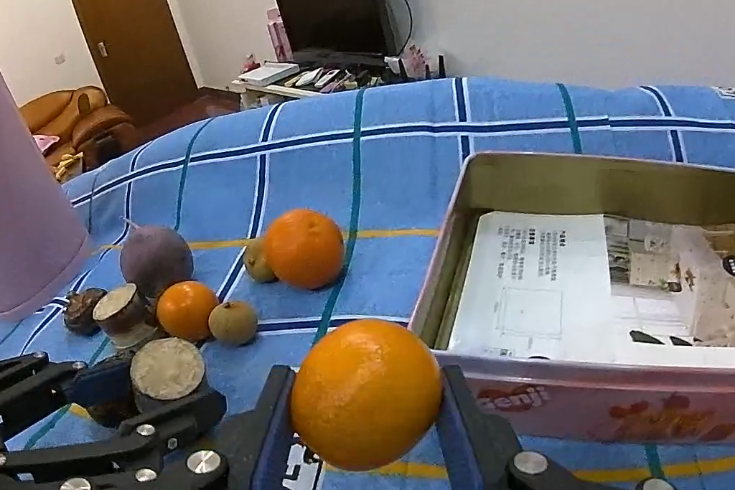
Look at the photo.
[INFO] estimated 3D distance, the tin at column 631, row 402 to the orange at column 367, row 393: 10 cm
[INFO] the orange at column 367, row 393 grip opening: 4 cm
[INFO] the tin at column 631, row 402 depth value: 13 cm
